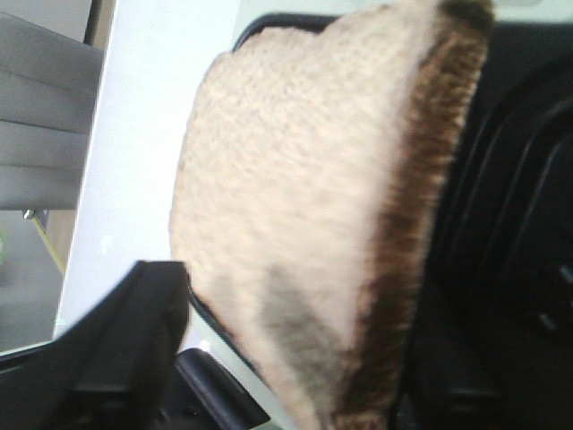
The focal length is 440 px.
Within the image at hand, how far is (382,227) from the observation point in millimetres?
92

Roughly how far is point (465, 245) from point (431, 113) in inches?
1.69

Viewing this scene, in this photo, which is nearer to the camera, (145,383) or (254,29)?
(145,383)

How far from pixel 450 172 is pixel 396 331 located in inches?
1.95

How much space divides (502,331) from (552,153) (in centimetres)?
4.5

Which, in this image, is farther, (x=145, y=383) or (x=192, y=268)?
(x=192, y=268)

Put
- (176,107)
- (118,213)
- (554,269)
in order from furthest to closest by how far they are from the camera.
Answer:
(118,213), (176,107), (554,269)

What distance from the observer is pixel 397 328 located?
3.71 inches

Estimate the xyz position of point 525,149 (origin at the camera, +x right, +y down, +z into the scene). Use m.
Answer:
(0.057, -0.011, 0.106)

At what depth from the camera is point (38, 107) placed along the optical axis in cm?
119.9

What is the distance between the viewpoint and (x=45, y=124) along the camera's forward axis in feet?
4.018

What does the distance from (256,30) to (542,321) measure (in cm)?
15.0

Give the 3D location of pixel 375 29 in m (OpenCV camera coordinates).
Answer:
(0.020, -0.039, 0.103)

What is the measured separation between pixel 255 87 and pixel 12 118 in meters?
1.274

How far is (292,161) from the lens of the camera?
11.9 cm

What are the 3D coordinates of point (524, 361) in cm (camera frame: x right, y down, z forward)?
(5.7, 4.0, 10.6)

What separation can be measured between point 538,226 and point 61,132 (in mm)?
1357

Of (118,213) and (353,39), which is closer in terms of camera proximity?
(353,39)

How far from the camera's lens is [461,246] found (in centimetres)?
11.7

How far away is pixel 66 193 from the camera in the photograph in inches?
46.93

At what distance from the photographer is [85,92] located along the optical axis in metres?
1.241

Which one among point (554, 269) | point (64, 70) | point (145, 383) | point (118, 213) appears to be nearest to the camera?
point (145, 383)

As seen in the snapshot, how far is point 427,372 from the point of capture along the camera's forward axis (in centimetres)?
8.3
